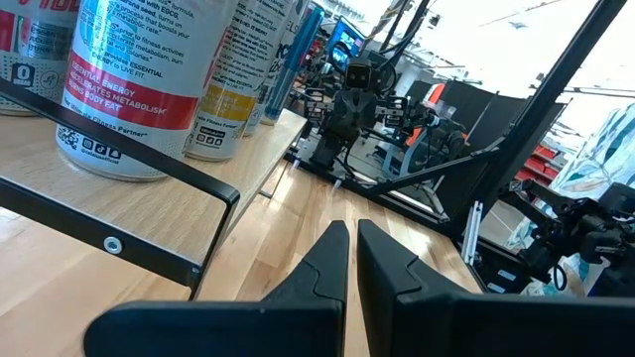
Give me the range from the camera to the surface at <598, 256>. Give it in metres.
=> about 0.656 m
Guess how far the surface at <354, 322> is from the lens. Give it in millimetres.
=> about 362 mm
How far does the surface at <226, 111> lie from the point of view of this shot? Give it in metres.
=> about 0.218 m
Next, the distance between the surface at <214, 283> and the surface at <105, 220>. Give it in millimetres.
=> about 216 mm
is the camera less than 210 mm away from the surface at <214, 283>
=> nope
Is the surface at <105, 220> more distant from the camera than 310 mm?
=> nope
